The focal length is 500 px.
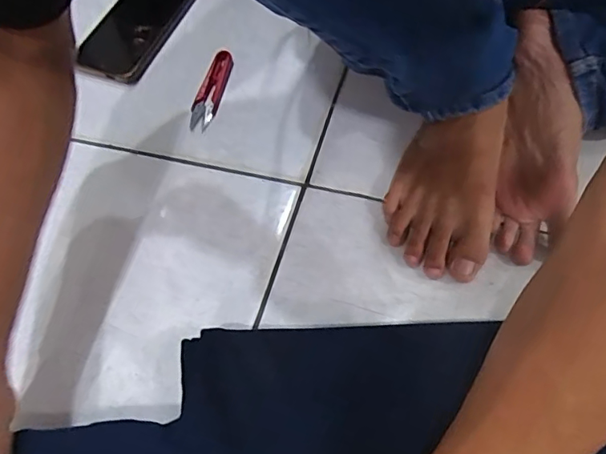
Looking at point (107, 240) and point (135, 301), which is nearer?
point (135, 301)

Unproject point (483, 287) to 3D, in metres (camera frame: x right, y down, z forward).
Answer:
(0.154, 0.052, 0.405)

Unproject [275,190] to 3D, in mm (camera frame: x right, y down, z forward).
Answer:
(-24, -33, 484)

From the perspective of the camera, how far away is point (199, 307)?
0.428 metres

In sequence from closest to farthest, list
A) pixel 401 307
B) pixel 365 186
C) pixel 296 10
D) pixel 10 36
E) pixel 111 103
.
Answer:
1. pixel 296 10
2. pixel 10 36
3. pixel 401 307
4. pixel 365 186
5. pixel 111 103

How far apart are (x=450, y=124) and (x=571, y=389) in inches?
10.88

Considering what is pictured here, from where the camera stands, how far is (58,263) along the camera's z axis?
0.469m

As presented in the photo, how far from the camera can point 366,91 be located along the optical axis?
52.9cm

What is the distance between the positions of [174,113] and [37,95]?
0.627 feet

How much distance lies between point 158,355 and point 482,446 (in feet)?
0.884

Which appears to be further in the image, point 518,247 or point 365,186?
point 365,186

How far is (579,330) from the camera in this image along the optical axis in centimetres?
20.7

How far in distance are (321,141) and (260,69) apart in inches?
4.75

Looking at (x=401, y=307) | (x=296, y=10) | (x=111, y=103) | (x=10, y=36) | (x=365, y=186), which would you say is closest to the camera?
(x=296, y=10)

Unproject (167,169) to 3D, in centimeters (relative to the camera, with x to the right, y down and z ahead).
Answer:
(-13.0, -5.4, 51.1)

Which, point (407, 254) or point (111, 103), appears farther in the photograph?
point (111, 103)

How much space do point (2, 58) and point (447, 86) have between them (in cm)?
29.8

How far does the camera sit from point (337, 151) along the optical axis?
49.2cm

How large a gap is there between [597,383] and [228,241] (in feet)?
1.084

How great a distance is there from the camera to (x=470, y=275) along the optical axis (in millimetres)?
406

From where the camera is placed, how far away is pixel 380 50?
12.28 inches

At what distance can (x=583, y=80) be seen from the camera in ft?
1.372

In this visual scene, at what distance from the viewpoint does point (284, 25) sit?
1.943 feet
